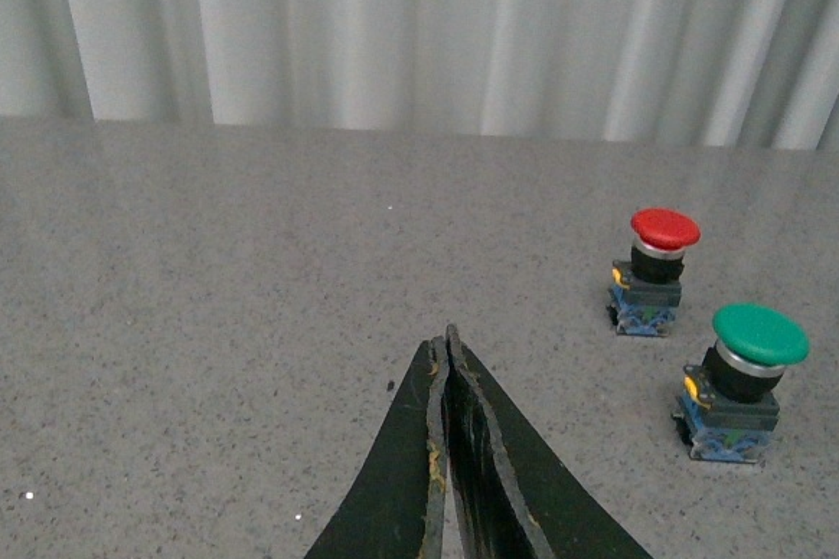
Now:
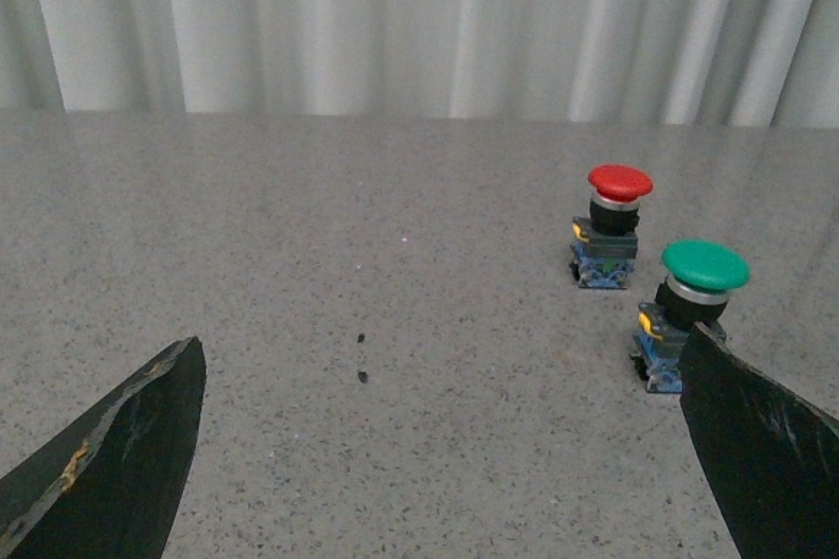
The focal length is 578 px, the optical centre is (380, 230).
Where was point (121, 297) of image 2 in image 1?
[148, 331]
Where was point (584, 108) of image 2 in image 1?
[621, 126]
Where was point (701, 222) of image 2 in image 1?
[745, 260]
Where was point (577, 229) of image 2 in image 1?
[617, 274]
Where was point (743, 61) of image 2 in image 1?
[790, 80]
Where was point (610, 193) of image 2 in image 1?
[654, 241]
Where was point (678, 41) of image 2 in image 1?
[722, 59]
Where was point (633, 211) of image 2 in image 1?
[678, 259]
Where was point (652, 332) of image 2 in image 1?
[698, 399]
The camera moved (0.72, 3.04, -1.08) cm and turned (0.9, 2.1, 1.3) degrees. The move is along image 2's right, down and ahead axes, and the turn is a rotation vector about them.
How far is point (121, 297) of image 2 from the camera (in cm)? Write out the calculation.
Match in image 1: (148, 331)
Lens distortion: small
Corrected for the turn = (148, 331) rotated by (-0.9, -2.1, -1.3) degrees = (125, 348)
Shift in y = 348 - 297 = 51 px
Pixels from centre = 348 - 230 = 118 px
Depth = (focal length * move down - pixels from centre * move ahead) / shift = (578 * 3.04 - 118 * (-1.08)) / 51 = (1757.12 - (-127.44)) / 51 = 1884.56 / 51 = 37.0 cm
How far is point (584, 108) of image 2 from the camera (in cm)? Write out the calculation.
Match in image 1: (621, 126)
Lens distortion: small
Corrected for the turn = (621, 126) rotated by (-0.9, -2.1, -1.3) degrees = (594, 132)
Shift in y = 132 - 108 = 24 px
Pixels from centre = 132 - 230 = -98 px
Depth = (focal length * move down - pixels from centre * move ahead) / shift = (578 * 3.04 - (-98) * (-1.08)) / 24 = (1757.12 - 105.84) / 24 = 1651.28 / 24 = 68.8 cm
